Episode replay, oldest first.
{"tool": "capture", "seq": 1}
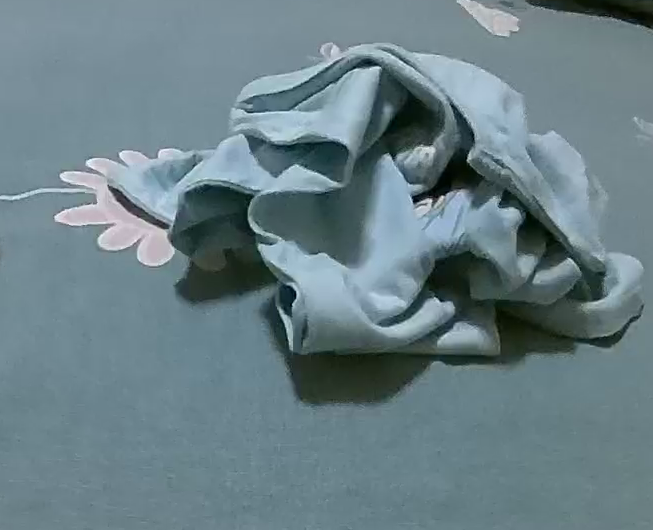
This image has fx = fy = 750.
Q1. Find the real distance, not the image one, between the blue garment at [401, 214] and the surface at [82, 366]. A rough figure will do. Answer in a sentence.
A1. Measured in 3D, the distance from the blue garment at [401, 214] to the surface at [82, 366] is 16 cm.

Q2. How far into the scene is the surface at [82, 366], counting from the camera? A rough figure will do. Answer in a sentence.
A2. In camera coordinates, the surface at [82, 366] has a depth of 31 cm.

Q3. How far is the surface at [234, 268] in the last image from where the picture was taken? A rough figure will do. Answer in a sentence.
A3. The distance from the camera to the surface at [234, 268] in the last image is 38 cm.

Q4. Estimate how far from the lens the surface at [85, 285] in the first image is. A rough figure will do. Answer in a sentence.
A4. The distance between the lens and the surface at [85, 285] in the first image is 35 cm.

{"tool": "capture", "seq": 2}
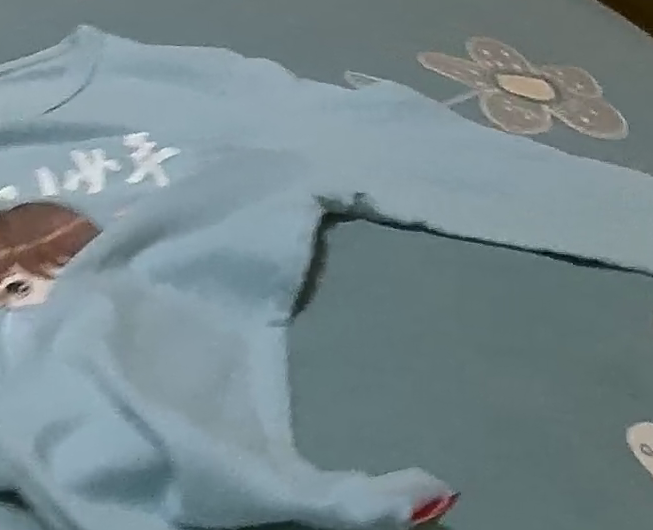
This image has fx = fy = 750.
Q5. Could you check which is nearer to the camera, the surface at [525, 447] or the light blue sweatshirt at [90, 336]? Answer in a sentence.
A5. Comparing the surface at [525, 447] with the light blue sweatshirt at [90, 336], the nearer to the camera is the light blue sweatshirt at [90, 336].

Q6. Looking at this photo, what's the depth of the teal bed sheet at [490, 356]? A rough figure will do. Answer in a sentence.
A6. Looking through the camera, the teal bed sheet at [490, 356] is about 32 cm away.

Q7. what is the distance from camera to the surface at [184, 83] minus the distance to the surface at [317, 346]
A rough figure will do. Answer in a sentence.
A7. In this image, the surface at [184, 83] is behind the surface at [317, 346] by roughly 15 cm.

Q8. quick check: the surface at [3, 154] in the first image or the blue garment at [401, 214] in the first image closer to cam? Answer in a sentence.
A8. Between the surface at [3, 154] in the first image and the blue garment at [401, 214] in the first image, the lens is nearest to the blue garment at [401, 214] in the first image.

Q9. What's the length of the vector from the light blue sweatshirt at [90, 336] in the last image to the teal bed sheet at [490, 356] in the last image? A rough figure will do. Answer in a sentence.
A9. In the real scene, the light blue sweatshirt at [90, 336] in the last image and the teal bed sheet at [490, 356] in the last image are separated by 17 cm, point to point.

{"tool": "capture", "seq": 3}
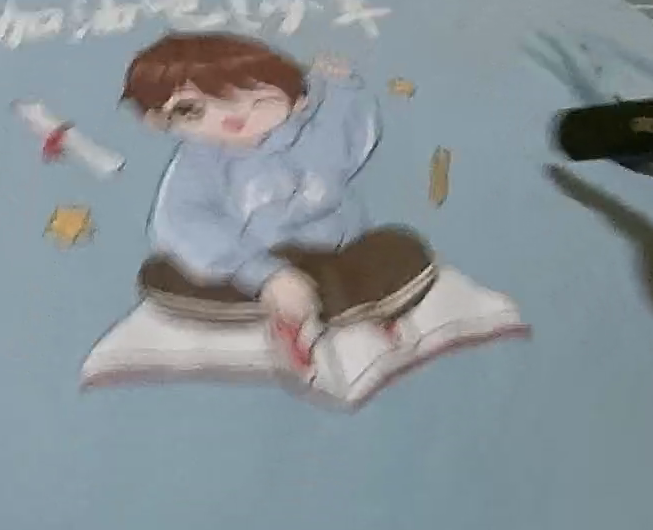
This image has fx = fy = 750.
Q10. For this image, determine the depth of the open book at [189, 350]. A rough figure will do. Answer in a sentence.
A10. The depth of the open book at [189, 350] is 18 cm.

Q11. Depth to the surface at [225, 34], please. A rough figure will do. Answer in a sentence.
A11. The camera's distance to the surface at [225, 34] comes out to 28 cm.

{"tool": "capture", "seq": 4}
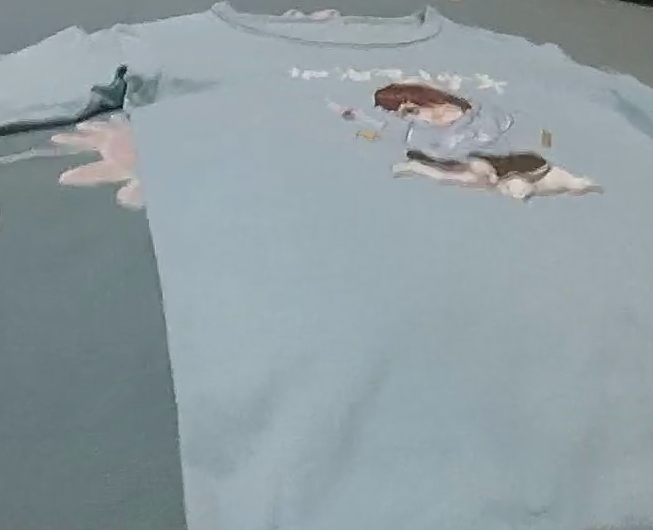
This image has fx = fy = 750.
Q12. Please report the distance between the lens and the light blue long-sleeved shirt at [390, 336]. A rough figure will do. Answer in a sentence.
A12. From the viewpoint of this photo, the light blue long-sleeved shirt at [390, 336] is 27 cm away.

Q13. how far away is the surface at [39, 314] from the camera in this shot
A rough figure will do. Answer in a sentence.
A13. Along the camera's viewing axis, the surface at [39, 314] is 25 cm out.

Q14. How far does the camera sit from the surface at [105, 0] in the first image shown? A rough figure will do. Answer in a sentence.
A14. The z-distance from the camera to the surface at [105, 0] in the first image shown is 76 cm.

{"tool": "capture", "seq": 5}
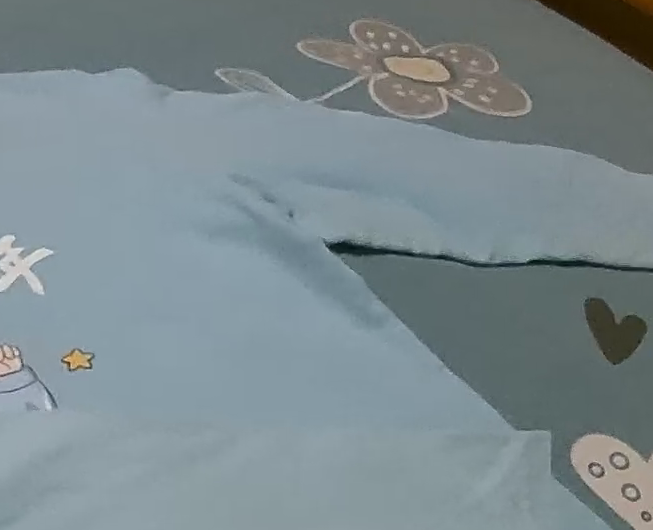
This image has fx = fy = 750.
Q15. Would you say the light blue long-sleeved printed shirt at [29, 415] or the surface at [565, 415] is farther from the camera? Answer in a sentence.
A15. Checking the light blue long-sleeved printed shirt at [29, 415] against the surface at [565, 415], the farther from the camera turns out to be the surface at [565, 415].

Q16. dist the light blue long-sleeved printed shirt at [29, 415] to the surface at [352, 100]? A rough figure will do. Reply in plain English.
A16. Straight-line distance, the light blue long-sleeved printed shirt at [29, 415] to the surface at [352, 100]: 30 cm.

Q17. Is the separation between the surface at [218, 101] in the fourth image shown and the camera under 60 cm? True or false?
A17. True

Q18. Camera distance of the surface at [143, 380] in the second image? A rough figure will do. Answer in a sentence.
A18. The camera is separated from the surface at [143, 380] in the second image by 23 cm.

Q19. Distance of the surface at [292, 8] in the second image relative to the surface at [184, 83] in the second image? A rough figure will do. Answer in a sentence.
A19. The estimated distance from the surface at [292, 8] in the second image to the surface at [184, 83] in the second image is 17 cm.

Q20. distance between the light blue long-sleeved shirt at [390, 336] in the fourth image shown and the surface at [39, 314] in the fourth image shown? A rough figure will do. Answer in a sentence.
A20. Taking depth into account, the light blue long-sleeved shirt at [390, 336] in the fourth image shown and the surface at [39, 314] in the fourth image shown are 13 cm apart.

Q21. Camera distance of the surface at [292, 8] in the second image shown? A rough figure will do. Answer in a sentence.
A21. The depth at the surface at [292, 8] in the second image shown is 57 cm.

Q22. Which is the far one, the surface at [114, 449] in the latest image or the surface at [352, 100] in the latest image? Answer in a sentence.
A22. Comparing how far the surface at [114, 449] in the latest image and the surface at [352, 100] in the latest image are from the camera, the farther is the surface at [352, 100] in the latest image.

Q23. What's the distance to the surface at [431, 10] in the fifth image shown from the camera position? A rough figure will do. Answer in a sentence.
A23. In camera coordinates, the surface at [431, 10] in the fifth image shown has a depth of 63 cm.

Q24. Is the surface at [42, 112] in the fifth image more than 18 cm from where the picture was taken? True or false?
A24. True

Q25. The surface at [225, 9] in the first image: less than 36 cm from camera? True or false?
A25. False

